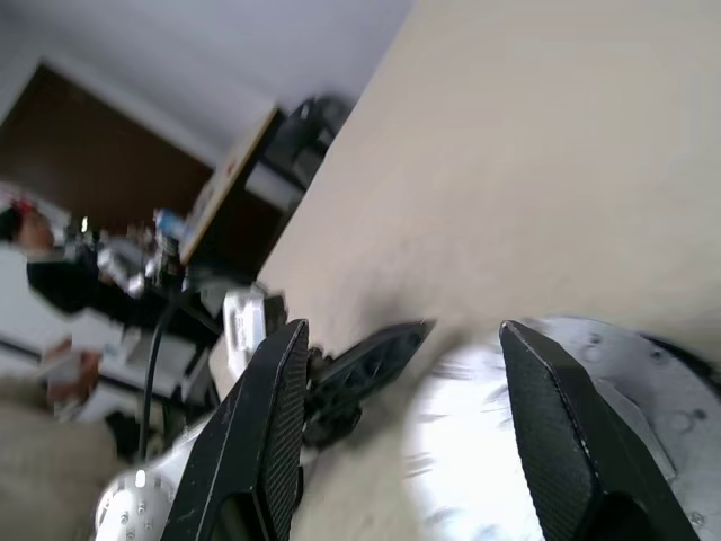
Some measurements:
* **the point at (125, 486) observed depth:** 0.263 m
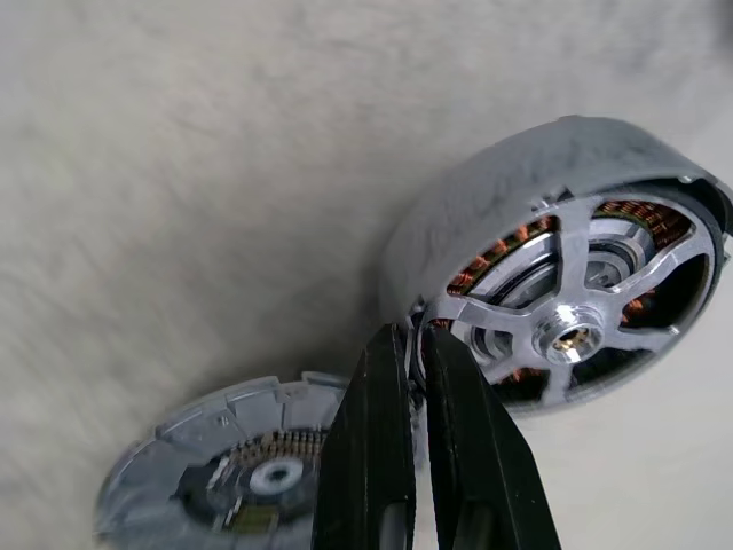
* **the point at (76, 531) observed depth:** 0.126 m
